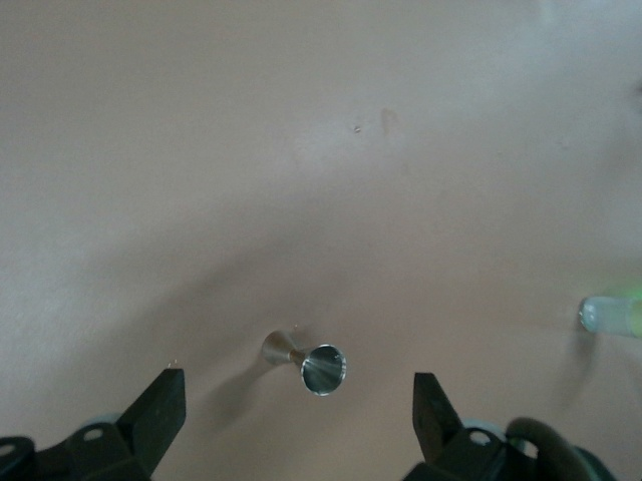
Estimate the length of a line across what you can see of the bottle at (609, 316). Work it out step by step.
Actual size ≈ 7.1 cm
Edges: (609, 332), (611, 296)
Apparent size = √((611 - 609)² + (332 - 296)²) = 36 px
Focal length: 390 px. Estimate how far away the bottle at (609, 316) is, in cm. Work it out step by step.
Distance from the camera = focal length · actual size / apparent size = 390 · 7.1 / 36 = 76.9 cm
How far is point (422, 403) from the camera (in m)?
0.136
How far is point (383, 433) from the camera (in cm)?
53.9
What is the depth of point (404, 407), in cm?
55.9
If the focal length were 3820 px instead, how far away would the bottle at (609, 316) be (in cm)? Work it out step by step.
Distance from the camera = focal length · actual size / apparent size = 3820 · 7.1 / 36 = 753.4 cm
